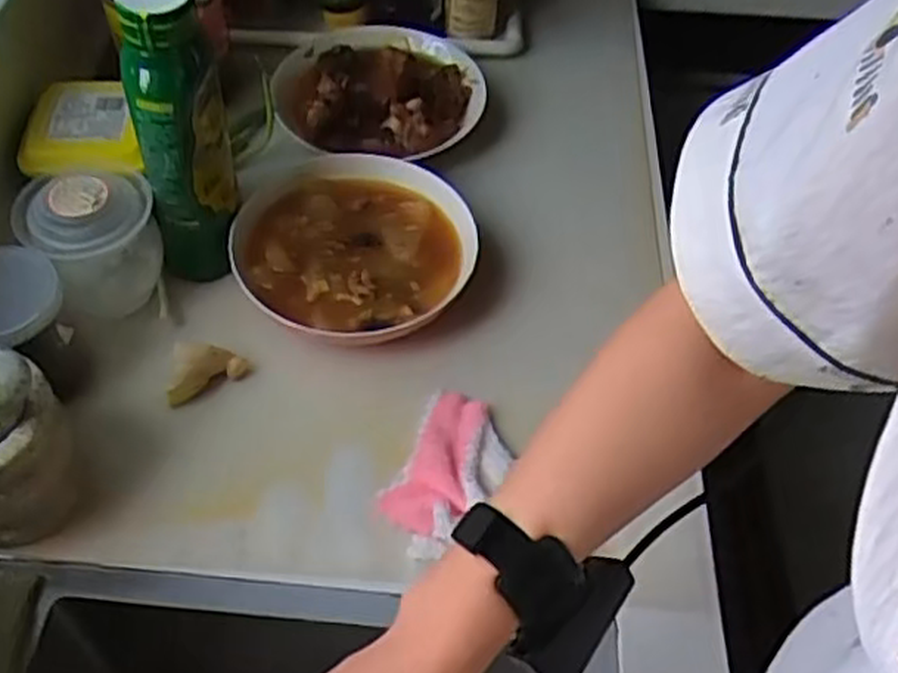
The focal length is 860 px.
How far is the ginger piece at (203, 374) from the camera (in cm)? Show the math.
Edges: (166, 400), (251, 363)
Actual span ≈ 7.2 cm
Span in the image = √((251 - 166)² + (400 - 363)²) = 93 px
Distance from the camera = focal length · actual span / span in the image = 860 · 7.2 / 93 = 66.6 cm
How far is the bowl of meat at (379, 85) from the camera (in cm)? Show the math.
Edges: (270, 80), (487, 104)
Actual span ≈ 21.9 cm
Span in the image = √((487 - 270)² + (104 - 80)²) = 218 px
Distance from the camera = focal length · actual span / span in the image = 860 · 21.9 / 218 = 86.4 cm
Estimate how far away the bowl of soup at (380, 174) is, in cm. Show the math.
Edges: (227, 250), (478, 250)
Actual span ≈ 21.8 cm
Span in the image = 478 - 227 = 251 px
Distance from the camera = focal length · actual span / span in the image = 860 · 21.8 / 251 = 74.7 cm
